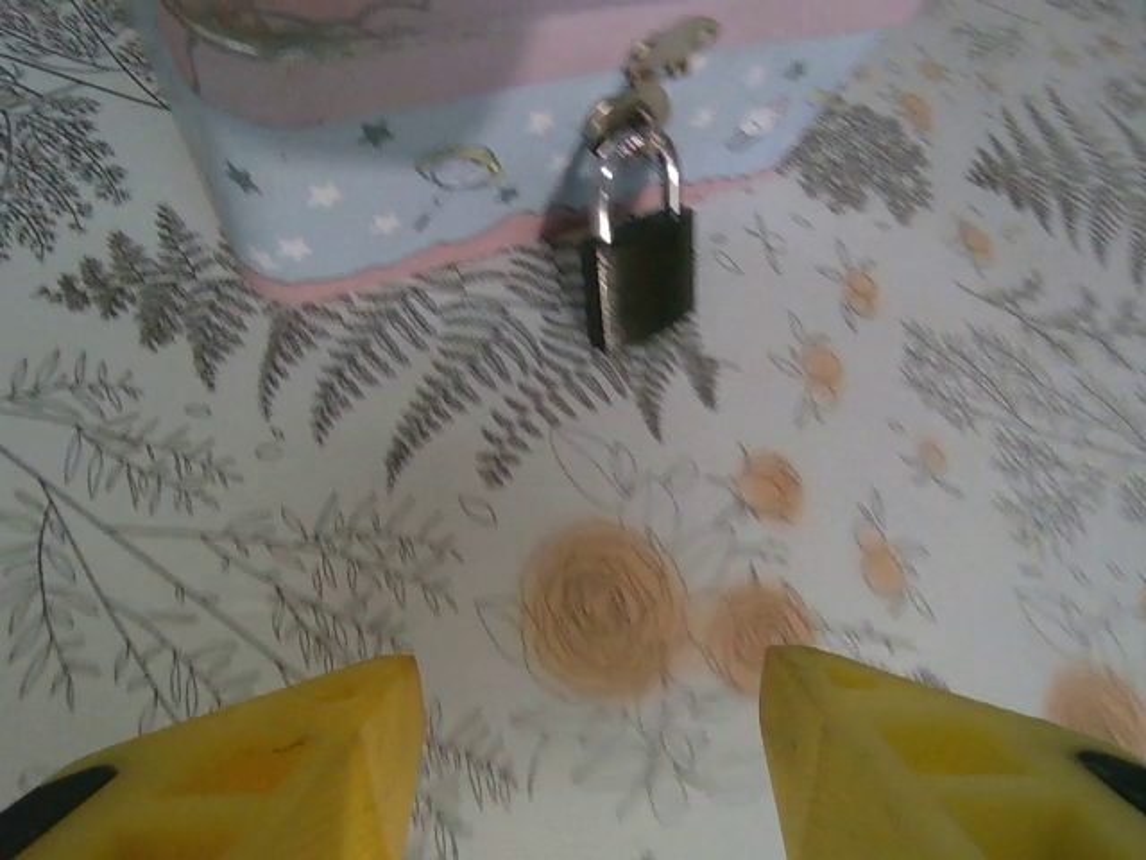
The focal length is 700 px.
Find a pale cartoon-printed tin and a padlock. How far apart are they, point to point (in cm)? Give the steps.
Pale cartoon-printed tin: pixel (360, 169), depth ~ 12.9 cm
Padlock: pixel (638, 267), depth ~ 16.8 cm
Offset in the image plane ~ 5.6 cm
Depth offset = 16.8 - 12.9 = 3.9 cm
Distance = sqrt(offset in the image plane**2 + depth offset**2) = sqrt(5.6**2 + 3.9**2) = 6.8 cm
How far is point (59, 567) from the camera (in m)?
0.130
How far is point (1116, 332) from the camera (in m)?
0.253
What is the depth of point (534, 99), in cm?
13.4
